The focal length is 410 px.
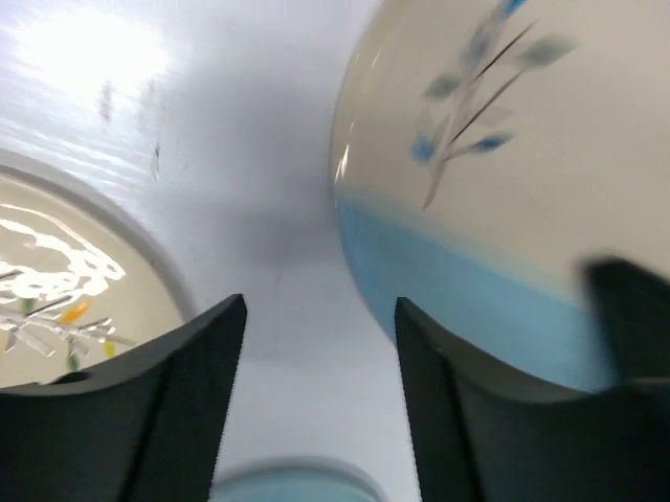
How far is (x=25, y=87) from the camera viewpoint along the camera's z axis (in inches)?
6.89

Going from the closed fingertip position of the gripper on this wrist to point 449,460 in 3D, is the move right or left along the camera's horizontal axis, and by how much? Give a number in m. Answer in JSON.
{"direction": "right", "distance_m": 0.030}

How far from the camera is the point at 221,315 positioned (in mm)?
121

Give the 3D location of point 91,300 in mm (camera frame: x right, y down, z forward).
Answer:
(-124, 24, 209)

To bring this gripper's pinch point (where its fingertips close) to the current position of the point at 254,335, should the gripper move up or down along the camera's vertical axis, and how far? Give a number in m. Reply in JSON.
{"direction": "down", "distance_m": 0.031}

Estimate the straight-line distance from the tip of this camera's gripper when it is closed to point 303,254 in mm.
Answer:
90

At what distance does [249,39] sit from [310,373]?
0.194m

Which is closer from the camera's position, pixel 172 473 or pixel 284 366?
pixel 172 473

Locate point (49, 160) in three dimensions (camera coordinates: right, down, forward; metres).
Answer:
(-0.130, -0.043, 0.186)

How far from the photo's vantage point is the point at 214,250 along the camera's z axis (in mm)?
221

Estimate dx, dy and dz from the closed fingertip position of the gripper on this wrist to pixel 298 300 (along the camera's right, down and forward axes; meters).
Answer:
(-0.015, 0.010, 0.095)

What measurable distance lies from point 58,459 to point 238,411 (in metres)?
0.212

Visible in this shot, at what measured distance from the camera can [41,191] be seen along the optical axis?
0.617 feet

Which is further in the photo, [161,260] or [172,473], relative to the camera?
[161,260]

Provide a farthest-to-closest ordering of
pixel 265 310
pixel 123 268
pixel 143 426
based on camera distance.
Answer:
pixel 265 310 → pixel 123 268 → pixel 143 426

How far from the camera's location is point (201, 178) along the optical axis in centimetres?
20.8

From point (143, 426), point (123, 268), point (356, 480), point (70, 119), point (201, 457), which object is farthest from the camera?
point (356, 480)

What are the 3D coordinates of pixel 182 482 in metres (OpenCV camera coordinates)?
(-0.035, 0.053, 0.093)

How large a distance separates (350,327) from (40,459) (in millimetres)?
215

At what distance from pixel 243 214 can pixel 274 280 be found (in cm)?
4.3

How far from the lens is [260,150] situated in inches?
8.37

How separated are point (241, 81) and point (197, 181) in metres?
0.054

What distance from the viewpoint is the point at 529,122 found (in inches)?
9.34

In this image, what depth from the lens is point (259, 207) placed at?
8.72 inches

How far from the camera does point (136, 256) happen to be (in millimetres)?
209

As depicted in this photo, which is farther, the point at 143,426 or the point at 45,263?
the point at 45,263

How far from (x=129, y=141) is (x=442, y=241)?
18.2cm
